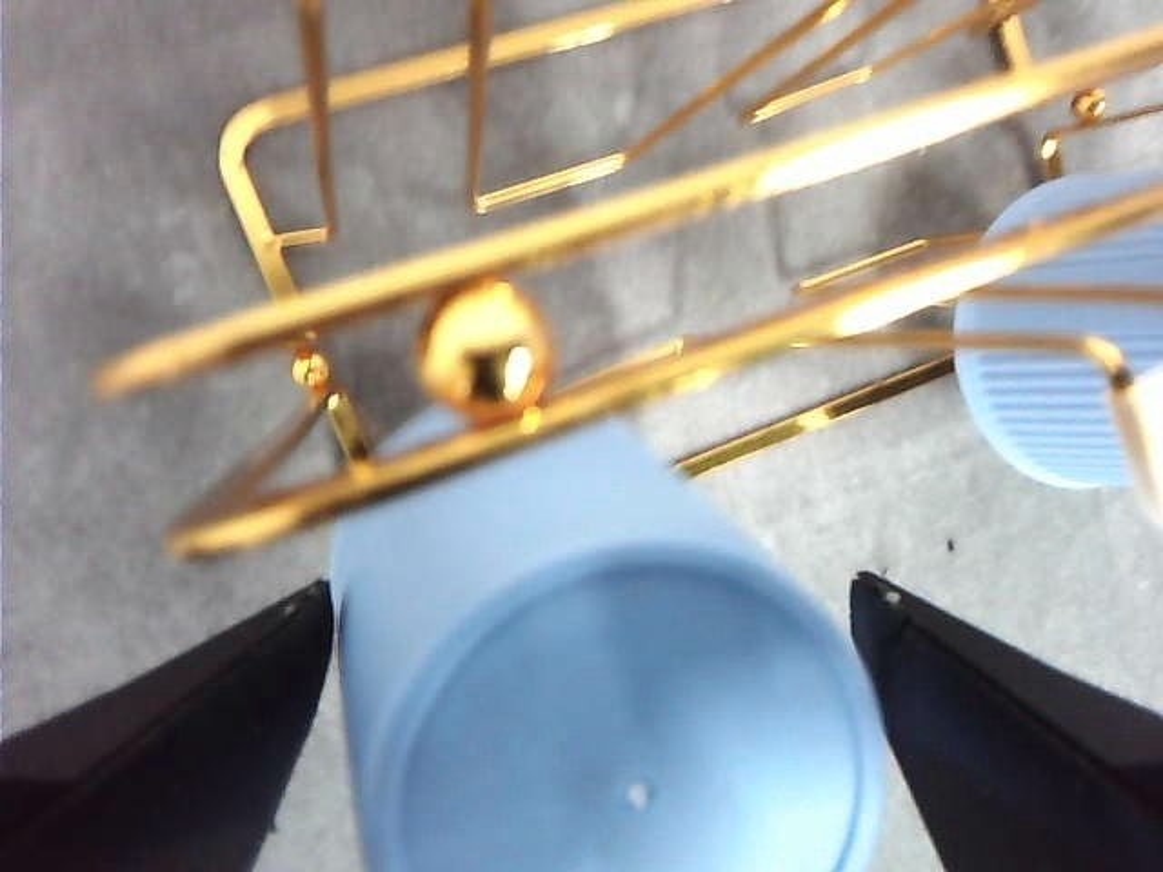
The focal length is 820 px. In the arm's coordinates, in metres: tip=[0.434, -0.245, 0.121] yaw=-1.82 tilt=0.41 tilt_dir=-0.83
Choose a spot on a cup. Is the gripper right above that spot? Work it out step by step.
Cup: pixel (600, 709)
Going straight down, the gripper lands at: (594, 603)
Gap right in the image ≈ -0.008 m
Gap up in the image ≈ -0.004 m
Image right, in the arm's axes = (cos(yaw), sin(yaw)) = (cos(-1.82), sin(-1.82)) = (-0.247, -0.969)
Image up, in the arm's axes = (-sin(yaw), cos(yaw)) = (0.969, -0.247)
Move = gap right × image right + gap up × image up = -0.008 × (-0.247, -0.969) + (-0.004) × (0.969, -0.247) = (-0.002, 0.009) m
New position = tip + move = (0.434, -0.245) + (-0.002, 0.009) = (0.432, -0.236) m
Length of the move = √((-0.002)² + 0.009²) = 0.009 m
Lined up (within 0.02 m)? 0.009 < 0.02, so yes
